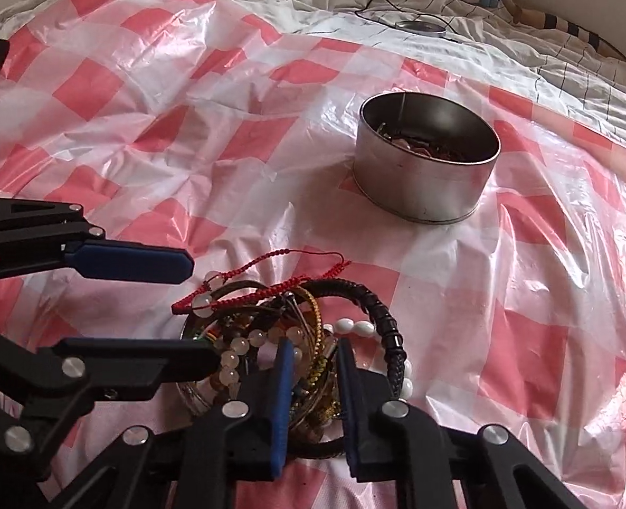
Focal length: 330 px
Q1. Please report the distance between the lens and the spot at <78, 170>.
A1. About 21.9 cm

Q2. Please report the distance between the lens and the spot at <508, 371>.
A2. About 13.5 cm

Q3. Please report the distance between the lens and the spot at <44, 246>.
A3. About 10.0 cm

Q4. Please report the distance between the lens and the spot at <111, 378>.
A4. About 7.3 cm

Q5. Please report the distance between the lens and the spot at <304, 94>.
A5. About 26.5 cm

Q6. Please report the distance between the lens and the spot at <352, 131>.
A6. About 25.2 cm

